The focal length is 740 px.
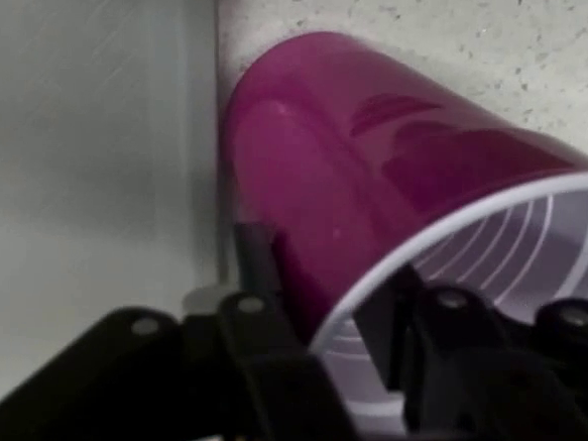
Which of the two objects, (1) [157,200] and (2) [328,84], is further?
(1) [157,200]

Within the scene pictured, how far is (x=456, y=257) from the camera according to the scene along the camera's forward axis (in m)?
0.22

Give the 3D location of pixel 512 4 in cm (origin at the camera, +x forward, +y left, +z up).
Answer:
(23.7, -6.6, 6.7)

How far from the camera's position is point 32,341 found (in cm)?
27.5

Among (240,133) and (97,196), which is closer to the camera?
(240,133)

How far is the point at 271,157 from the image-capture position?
187 mm

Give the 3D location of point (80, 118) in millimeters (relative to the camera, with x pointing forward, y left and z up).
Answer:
(227, 68, 33)

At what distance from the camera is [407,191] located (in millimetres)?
141

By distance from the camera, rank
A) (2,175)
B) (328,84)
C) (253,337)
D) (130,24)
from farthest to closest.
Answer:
(2,175) → (130,24) → (328,84) → (253,337)

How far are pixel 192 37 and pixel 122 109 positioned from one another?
0.04 meters

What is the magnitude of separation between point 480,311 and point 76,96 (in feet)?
0.48

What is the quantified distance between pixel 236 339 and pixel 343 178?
0.05m

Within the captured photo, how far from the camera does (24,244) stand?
0.820ft

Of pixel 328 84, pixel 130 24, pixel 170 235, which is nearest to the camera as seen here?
pixel 328 84

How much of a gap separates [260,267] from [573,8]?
15.4cm

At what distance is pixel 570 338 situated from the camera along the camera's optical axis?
4.92 inches

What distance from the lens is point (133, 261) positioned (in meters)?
0.26

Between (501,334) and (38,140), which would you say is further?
(38,140)

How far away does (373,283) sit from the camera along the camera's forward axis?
0.13m

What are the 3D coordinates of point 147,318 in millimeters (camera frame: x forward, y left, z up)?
(121, 24, -16)

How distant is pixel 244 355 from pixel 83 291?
17.0cm

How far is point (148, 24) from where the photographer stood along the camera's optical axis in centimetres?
21.3
